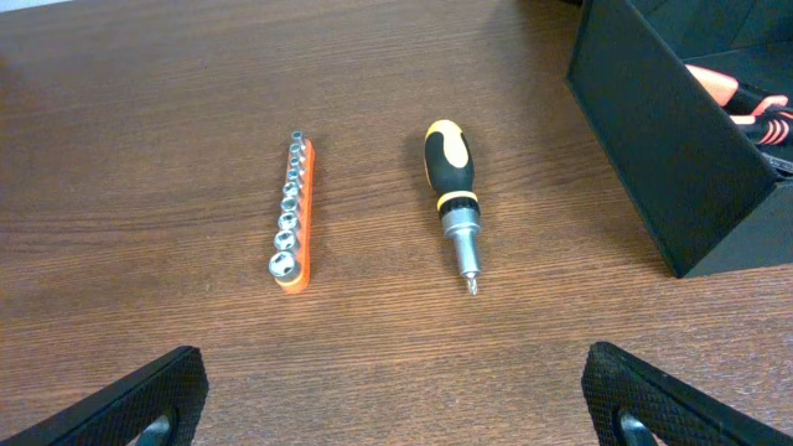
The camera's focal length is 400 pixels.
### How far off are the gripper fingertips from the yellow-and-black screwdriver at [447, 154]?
Around 0.174 metres, I'd say.

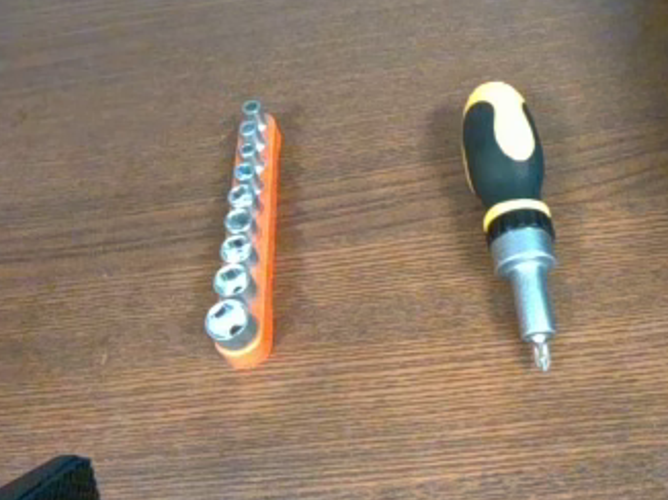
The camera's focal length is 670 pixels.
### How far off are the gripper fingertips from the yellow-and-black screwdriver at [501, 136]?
Around 0.175 metres, I'd say.

